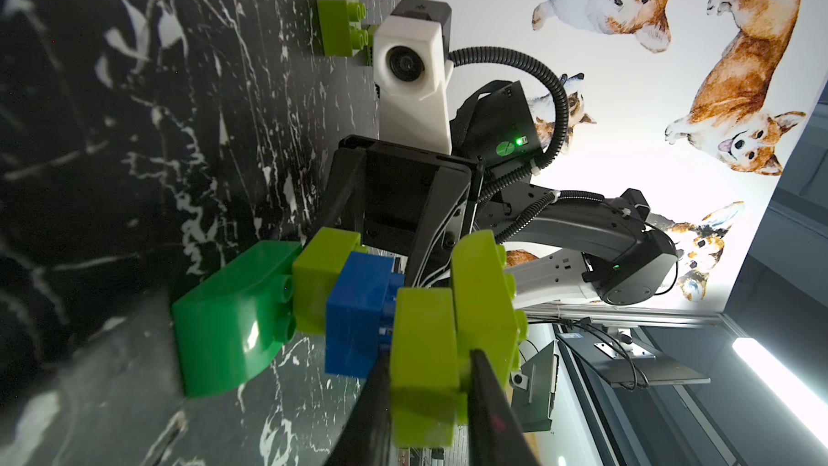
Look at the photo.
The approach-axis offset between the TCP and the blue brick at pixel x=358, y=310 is 1.6 centimetres.
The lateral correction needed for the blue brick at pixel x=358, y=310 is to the left.
